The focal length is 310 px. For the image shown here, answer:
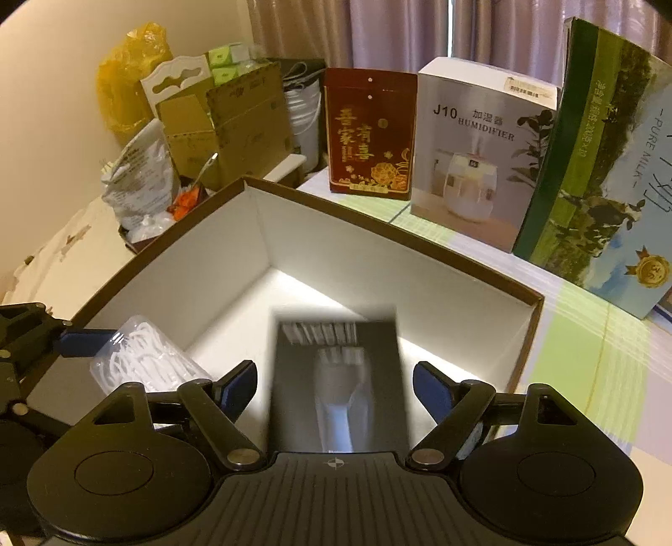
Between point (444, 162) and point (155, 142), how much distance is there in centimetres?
83.3

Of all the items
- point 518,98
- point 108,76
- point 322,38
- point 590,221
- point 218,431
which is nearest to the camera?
point 218,431

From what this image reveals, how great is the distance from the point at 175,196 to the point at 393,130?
0.801m

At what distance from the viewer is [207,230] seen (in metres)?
0.237

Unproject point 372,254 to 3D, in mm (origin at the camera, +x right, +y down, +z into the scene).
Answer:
(25, -24, 214)

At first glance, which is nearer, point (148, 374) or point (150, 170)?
point (148, 374)

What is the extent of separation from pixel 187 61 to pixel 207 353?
124.4 cm

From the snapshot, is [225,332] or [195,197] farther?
[195,197]

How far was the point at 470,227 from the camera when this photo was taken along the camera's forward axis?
327 mm

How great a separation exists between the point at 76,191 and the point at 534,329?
1.595m

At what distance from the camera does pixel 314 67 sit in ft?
3.416

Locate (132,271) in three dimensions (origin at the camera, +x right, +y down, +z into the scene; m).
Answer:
(-0.147, -0.013, 0.194)

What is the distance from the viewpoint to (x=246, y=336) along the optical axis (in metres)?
0.279

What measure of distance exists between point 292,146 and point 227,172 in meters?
0.391

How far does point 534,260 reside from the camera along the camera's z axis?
0.979 feet

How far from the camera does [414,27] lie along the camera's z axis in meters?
0.834

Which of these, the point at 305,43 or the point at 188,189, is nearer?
the point at 188,189

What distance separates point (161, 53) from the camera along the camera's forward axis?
0.821 metres

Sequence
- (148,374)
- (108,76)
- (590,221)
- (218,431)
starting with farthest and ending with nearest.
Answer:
(108,76)
(590,221)
(148,374)
(218,431)

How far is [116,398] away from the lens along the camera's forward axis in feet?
0.227

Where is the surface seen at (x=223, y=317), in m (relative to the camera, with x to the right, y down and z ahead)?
(-0.109, 0.027, 0.293)

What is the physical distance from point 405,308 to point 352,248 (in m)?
0.060

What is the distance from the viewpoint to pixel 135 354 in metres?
0.155
